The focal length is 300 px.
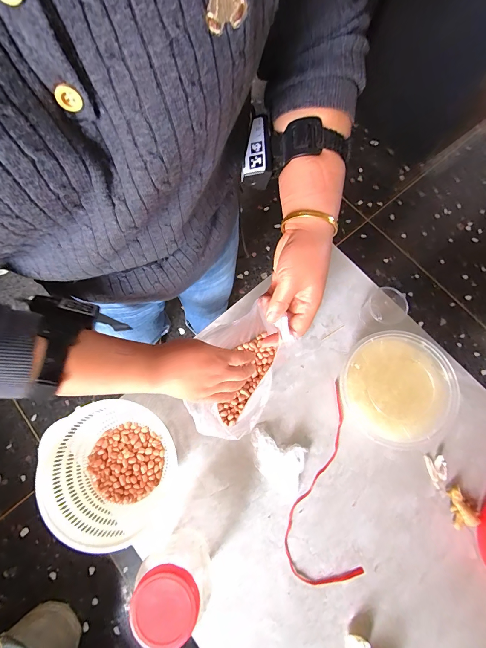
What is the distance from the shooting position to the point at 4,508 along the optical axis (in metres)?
1.03

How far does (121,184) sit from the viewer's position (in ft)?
0.65

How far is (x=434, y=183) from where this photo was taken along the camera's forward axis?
1289 millimetres

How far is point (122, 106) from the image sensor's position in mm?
164

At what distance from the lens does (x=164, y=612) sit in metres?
0.38

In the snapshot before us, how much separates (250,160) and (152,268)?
0.536 ft

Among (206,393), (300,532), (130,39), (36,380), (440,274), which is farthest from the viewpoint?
(440,274)

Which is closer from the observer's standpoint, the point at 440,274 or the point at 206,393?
the point at 206,393

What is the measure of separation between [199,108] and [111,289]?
236 millimetres

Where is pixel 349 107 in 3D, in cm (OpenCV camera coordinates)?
(10.6, -21.5, 29.4)

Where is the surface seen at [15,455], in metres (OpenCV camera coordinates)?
(-0.830, 0.481, 1.077)

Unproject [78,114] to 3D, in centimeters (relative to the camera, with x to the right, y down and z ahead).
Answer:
(-9.4, -12.0, 16.9)

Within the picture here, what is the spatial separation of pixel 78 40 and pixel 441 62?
1.56 meters

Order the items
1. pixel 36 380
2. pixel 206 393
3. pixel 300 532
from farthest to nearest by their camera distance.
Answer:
pixel 300 532 → pixel 206 393 → pixel 36 380

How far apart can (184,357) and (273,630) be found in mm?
488

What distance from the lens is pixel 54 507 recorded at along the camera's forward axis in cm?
46.0

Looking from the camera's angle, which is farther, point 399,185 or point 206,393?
point 399,185

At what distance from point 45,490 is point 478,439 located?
29.58 inches

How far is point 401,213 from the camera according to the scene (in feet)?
4.23

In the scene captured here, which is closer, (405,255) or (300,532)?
(300,532)

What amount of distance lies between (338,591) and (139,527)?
35.2cm

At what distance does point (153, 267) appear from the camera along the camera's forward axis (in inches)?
13.98

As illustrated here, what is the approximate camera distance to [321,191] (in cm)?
29.7
